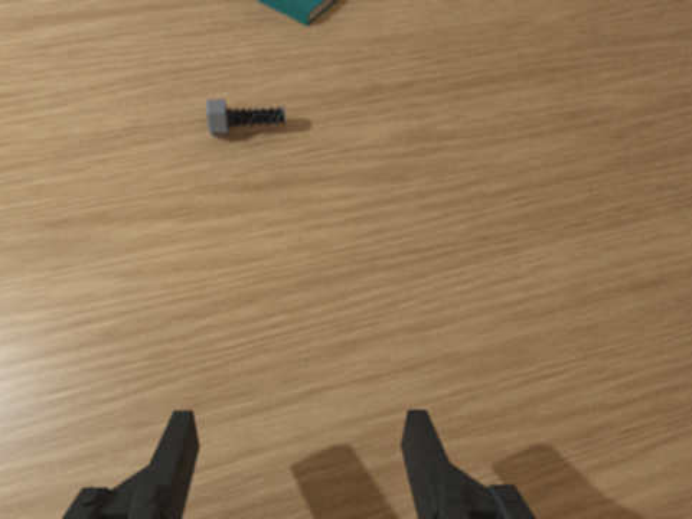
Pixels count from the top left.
Looking at this photo, what's the depth of the bolt seen at column 238, row 118?
About 239mm
how far point column 673, row 464 from the bolt seen at column 238, row 118
About 273mm
i need the depth for point column 516, row 278
About 226mm
